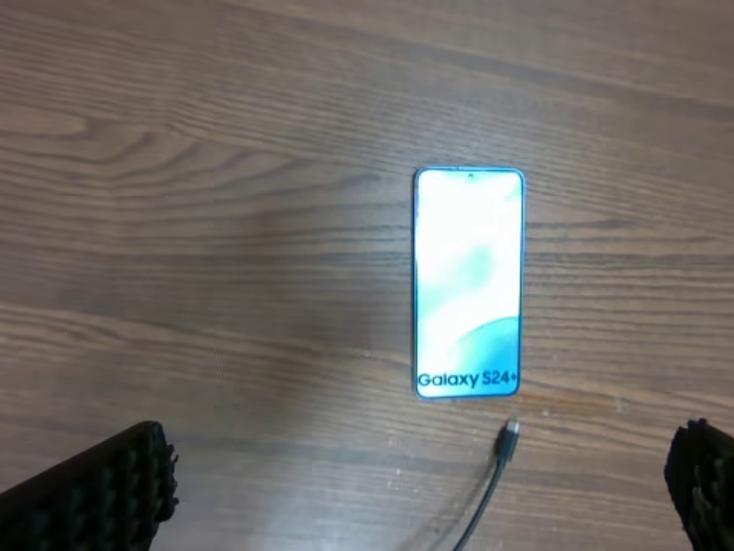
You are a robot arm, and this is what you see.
Side to side, the width of the phone is about 2.9 in.
